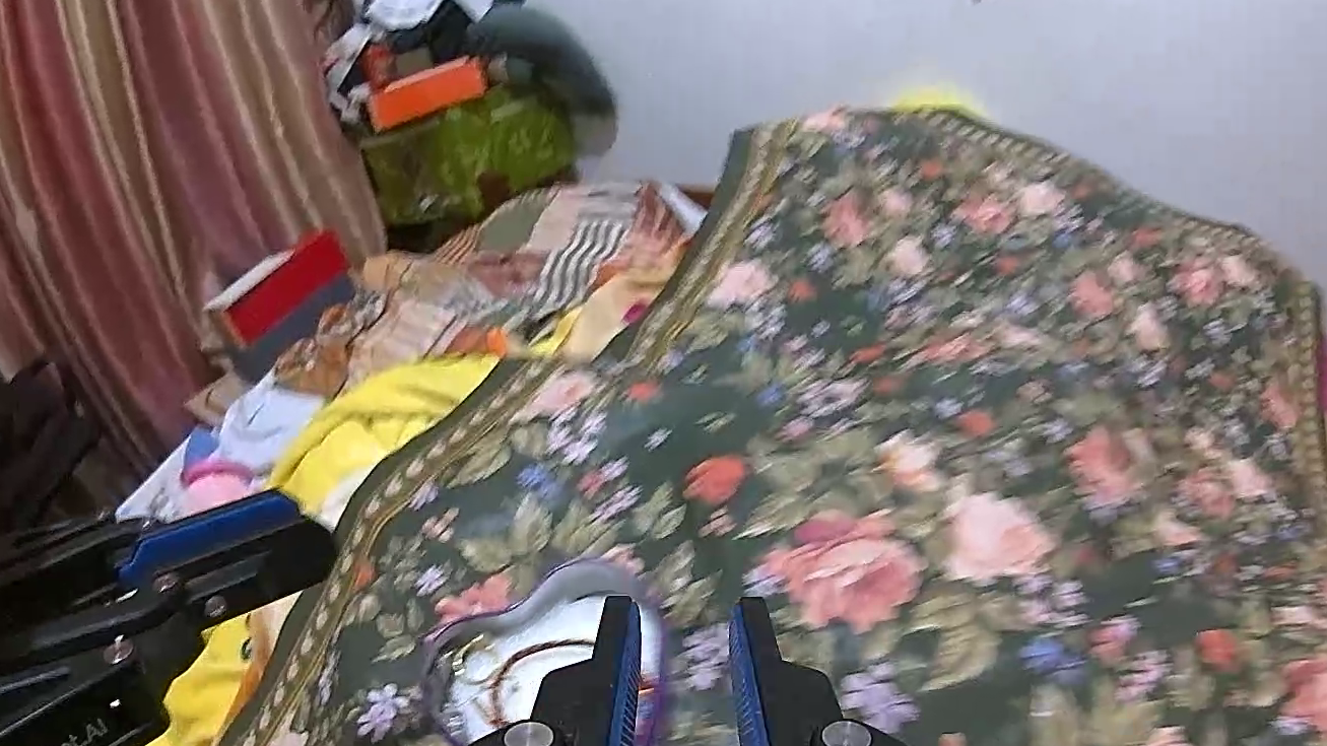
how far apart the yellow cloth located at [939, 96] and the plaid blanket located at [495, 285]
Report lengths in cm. 99.4 centimetres
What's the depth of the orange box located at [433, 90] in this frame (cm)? 115.2 centimetres
